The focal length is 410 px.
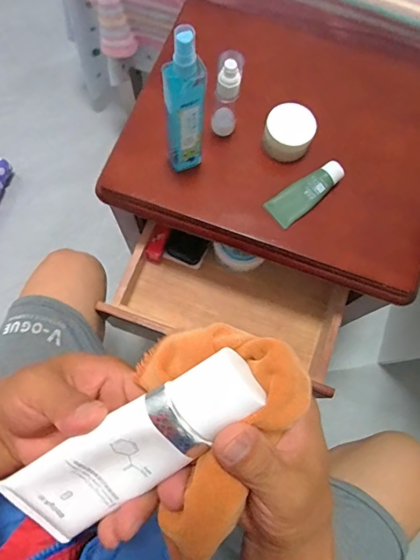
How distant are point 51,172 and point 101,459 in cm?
103.6

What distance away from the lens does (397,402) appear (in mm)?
992

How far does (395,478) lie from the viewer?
0.490 meters

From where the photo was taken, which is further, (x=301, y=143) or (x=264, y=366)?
(x=301, y=143)

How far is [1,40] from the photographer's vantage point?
1.236 metres

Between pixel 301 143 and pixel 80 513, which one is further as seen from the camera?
pixel 301 143

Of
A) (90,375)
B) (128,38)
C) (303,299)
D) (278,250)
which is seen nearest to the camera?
(90,375)

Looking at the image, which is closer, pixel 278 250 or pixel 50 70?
pixel 278 250

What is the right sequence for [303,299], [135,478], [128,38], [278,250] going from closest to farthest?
1. [135,478]
2. [278,250]
3. [303,299]
4. [128,38]

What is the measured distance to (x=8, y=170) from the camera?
1.063 meters

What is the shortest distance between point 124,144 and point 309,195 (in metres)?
0.269

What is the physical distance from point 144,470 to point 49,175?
3.427 ft

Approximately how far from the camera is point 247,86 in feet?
1.971

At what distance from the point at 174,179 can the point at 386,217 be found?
297mm

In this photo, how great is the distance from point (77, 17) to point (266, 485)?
3.396ft

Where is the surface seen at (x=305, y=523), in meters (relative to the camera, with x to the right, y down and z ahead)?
(0.056, 0.141, 0.238)

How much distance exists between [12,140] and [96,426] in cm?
111.3

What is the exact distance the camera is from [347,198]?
56.7 cm

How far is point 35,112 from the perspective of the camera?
3.743ft

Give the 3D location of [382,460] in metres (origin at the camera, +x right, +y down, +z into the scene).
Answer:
(0.214, 0.224, 0.508)

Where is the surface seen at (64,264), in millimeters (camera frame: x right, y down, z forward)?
(-214, -22, 599)

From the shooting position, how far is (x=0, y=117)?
112.8cm

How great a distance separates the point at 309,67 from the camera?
2.013ft
